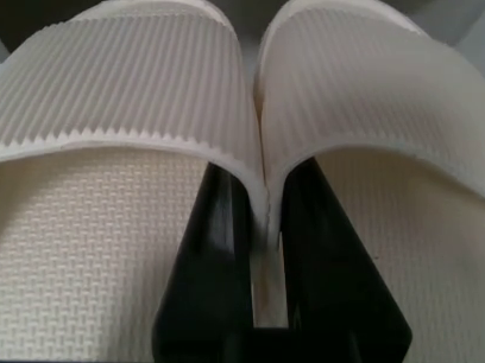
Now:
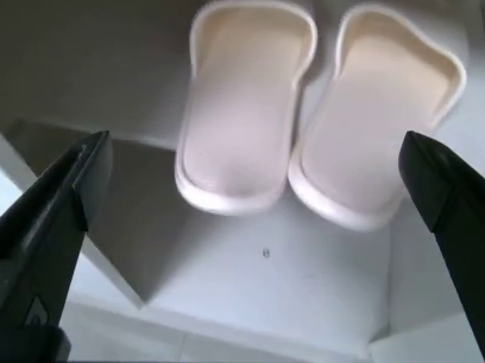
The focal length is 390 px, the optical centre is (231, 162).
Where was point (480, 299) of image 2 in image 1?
on the gripper
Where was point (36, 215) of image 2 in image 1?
on the gripper
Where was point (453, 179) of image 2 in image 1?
on the gripper
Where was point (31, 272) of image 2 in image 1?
on the gripper
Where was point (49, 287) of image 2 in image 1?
on the gripper
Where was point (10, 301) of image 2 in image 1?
on the gripper
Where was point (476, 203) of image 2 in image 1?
on the gripper
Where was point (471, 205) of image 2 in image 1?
on the gripper
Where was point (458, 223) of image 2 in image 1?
on the gripper
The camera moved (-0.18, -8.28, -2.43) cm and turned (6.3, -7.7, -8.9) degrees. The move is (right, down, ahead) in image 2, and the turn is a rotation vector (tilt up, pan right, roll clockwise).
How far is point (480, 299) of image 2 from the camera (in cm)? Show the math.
In image 1: it moves with the camera, so can't triangulate
Estimated depth ≈ 8.6 cm
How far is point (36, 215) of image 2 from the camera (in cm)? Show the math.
In image 1: it moves with the camera, so can't triangulate
Estimated depth ≈ 8.4 cm
